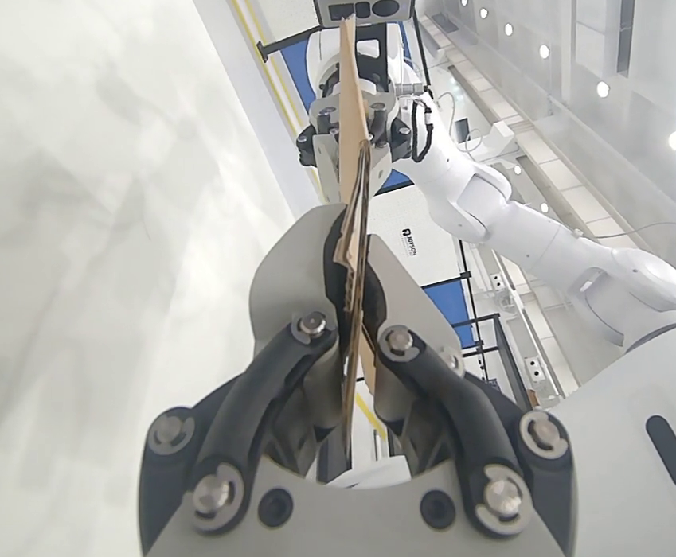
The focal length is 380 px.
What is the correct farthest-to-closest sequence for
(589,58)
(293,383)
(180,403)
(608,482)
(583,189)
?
(583,189)
(589,58)
(608,482)
(180,403)
(293,383)

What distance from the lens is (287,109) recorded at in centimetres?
300.2

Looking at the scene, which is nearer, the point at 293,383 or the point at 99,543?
the point at 293,383

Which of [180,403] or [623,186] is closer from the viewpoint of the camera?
[180,403]

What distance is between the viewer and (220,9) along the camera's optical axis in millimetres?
2165

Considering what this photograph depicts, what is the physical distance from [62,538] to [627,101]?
5.828m

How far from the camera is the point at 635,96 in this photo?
13.144 feet

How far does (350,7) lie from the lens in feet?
0.754

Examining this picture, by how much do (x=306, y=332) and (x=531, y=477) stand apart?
52mm

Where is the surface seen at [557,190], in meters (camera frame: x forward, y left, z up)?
(5.421, -3.312, 1.311)

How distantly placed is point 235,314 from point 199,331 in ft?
0.239

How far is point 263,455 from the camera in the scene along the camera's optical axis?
0.234 ft

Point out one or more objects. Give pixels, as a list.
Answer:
- cardboard (354, 189)

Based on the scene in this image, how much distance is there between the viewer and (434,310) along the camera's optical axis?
100 mm

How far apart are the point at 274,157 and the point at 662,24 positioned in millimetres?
4233

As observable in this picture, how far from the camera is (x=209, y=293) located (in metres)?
0.392

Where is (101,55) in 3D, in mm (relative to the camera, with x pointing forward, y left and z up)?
(294, 193, 180)

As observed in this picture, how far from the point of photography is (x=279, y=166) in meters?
2.576
